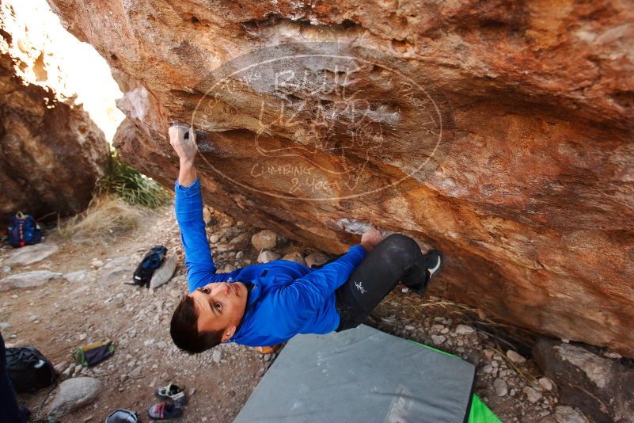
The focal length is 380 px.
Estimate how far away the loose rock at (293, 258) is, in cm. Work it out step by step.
Opposite edges: (281, 258), (305, 265)
Actual size parallel to the image plane ≈ 24.9 cm
Size in the image = √((305 − 281)² + (265 − 258)²) = 25 px
Depth = focal length × actual size / size in the image = 380 × 24.9 / 25 = 378.5 cm
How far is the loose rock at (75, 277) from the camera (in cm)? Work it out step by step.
Opposite edges: (63, 277), (88, 272)
Actual size parallel to the image plane ≈ 29.1 cm
Size in the image = √((88 − 63)² + (277 − 272)²) = 25 px
Depth = focal length × actual size / size in the image = 380 × 29.1 / 25 = 442.3 cm
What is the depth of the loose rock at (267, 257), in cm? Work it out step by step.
Opposite edges: (257, 261), (279, 255)
Actual size parallel to the image plane ≈ 22.7 cm
Size in the image = √((279 − 257)² + (261 − 255)²) = 23 px
Depth = focal length × actual size / size in the image = 380 × 22.7 / 23 = 375.0 cm
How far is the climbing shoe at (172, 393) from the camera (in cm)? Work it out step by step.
Opposite edges: (156, 390), (186, 397)
Actual size parallel to the image plane ≈ 23.8 cm
Size in the image = √((186 − 156)² + (397 − 390)²) = 31 px
Depth = focal length × actual size / size in the image = 380 × 23.8 / 31 = 291.7 cm
